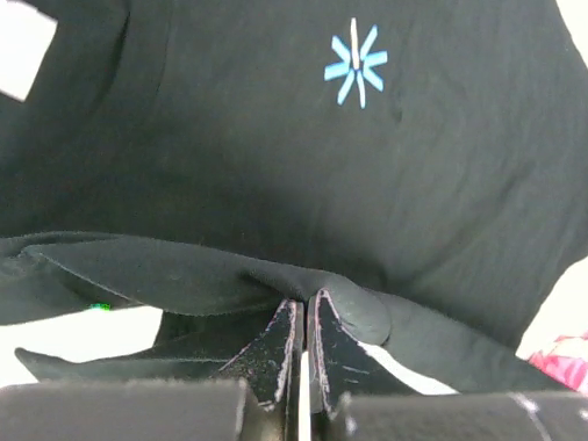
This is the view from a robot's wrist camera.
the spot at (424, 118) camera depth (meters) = 0.371
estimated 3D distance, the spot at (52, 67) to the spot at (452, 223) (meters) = 0.356
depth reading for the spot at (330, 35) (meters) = 0.300
